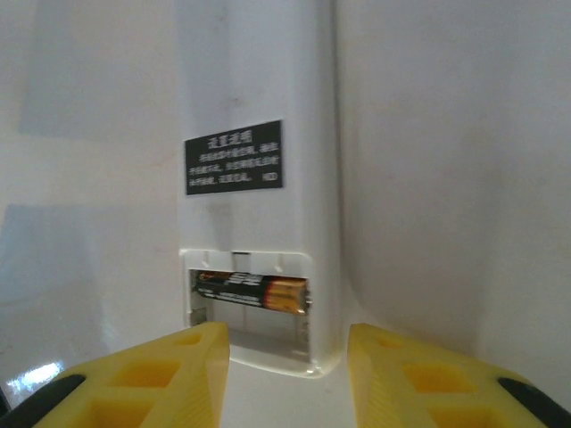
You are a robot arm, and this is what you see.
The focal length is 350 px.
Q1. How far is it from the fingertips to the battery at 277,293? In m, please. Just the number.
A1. 0.013

